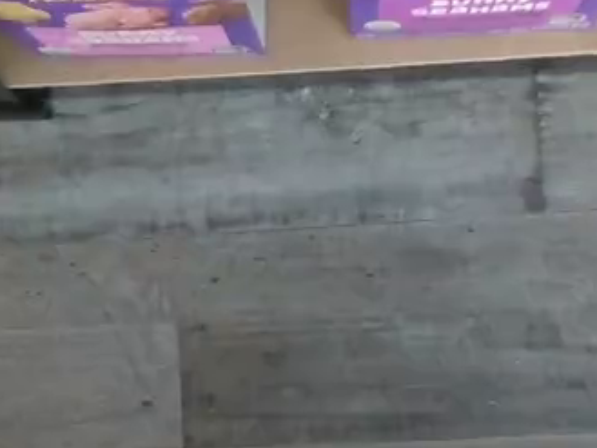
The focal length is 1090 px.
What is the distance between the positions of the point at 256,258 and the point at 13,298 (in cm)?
16.7

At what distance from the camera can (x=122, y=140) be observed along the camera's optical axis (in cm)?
73.5

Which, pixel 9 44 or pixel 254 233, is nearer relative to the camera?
pixel 9 44

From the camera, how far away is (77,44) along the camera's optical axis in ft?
2.028

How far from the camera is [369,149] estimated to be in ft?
2.363

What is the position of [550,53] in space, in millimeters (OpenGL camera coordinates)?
(146, 98, -652)

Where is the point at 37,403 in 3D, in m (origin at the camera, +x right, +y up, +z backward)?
(-0.174, -0.119, -0.718)

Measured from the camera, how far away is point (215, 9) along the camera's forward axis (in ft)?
1.811

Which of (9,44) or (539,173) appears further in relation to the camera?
(539,173)

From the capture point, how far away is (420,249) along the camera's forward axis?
709 mm

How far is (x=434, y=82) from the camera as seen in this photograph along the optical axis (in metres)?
0.722

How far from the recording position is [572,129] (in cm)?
71.1

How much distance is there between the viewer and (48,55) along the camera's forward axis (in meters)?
0.652

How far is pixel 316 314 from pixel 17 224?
8.31 inches

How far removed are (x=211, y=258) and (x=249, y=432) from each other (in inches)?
4.61

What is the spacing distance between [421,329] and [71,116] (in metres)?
0.273

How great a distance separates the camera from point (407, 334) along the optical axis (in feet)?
2.307

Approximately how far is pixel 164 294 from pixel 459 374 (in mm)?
200

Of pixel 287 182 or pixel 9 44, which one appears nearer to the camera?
pixel 9 44

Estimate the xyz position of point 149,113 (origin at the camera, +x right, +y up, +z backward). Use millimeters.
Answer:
(-99, 74, -736)

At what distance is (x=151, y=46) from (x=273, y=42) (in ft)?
0.253
